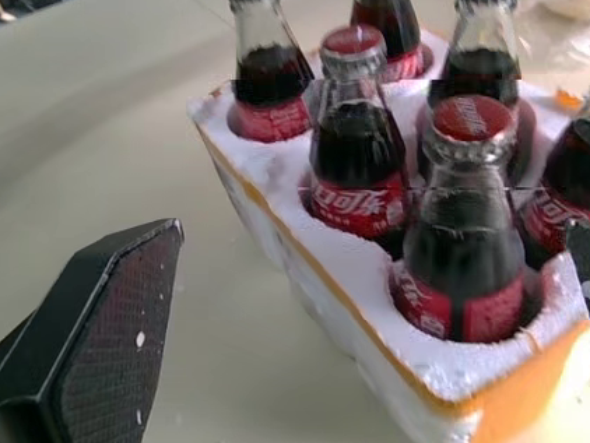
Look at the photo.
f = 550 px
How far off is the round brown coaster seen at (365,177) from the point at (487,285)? Not in this picture
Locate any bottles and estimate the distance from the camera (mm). (466,222), 194 mm
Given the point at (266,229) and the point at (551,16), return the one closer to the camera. The point at (266,229)
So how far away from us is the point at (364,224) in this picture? 271 mm
